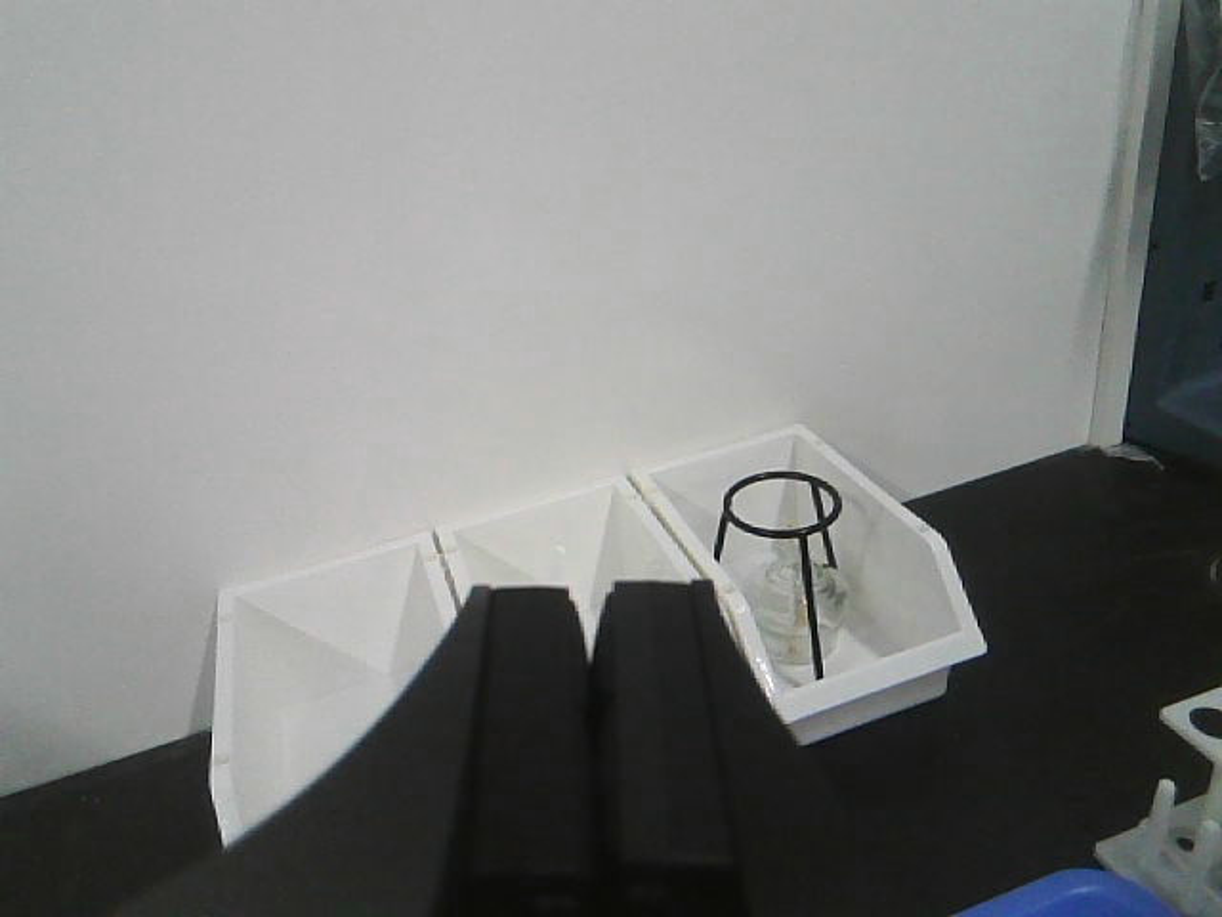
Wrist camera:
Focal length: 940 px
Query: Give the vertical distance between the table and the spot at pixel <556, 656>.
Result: 16.9 inches
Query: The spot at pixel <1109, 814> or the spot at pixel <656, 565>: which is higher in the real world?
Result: the spot at pixel <656, 565>
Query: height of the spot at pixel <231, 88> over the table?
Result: 17.5 inches
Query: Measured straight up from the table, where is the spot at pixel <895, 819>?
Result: 0.0 inches
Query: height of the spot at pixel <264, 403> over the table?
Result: 9.7 inches
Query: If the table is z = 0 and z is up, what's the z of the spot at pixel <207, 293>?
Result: 12.9 inches
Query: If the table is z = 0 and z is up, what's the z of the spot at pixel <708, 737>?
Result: 17.0 inches
